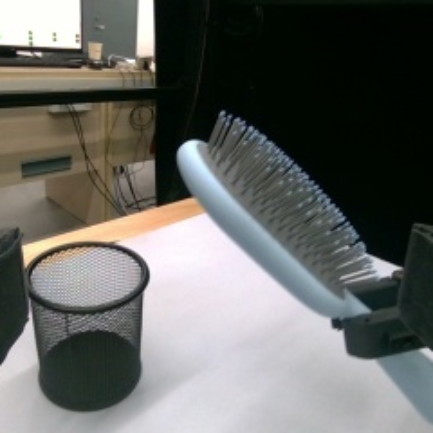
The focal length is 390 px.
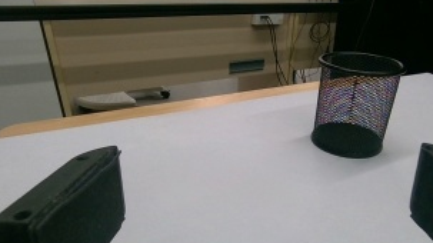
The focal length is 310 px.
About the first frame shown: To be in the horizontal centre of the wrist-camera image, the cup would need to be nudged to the right.
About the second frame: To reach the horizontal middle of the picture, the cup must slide left.
